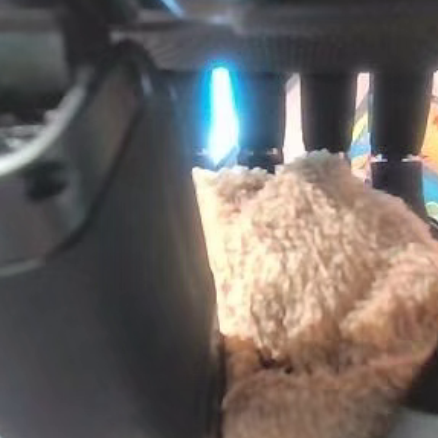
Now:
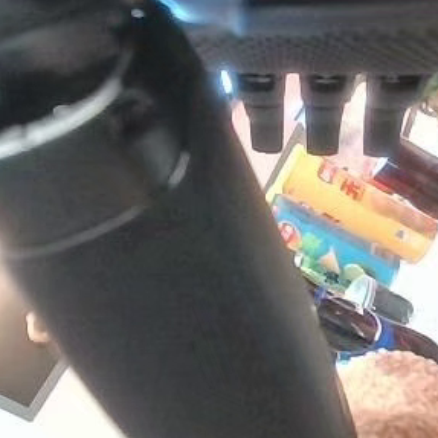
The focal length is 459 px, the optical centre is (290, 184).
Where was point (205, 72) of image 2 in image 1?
on the gripper
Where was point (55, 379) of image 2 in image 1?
hidden
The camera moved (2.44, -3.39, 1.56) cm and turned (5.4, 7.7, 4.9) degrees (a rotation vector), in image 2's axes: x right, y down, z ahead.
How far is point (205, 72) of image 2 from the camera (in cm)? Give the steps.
Same point in image 1: it moves with the camera, so can't triangulate
Estimated depth ~ 6.4 cm
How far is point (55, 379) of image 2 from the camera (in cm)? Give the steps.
Same point in image 1: hidden, so can't triangulate
Estimated depth ~ 135.3 cm
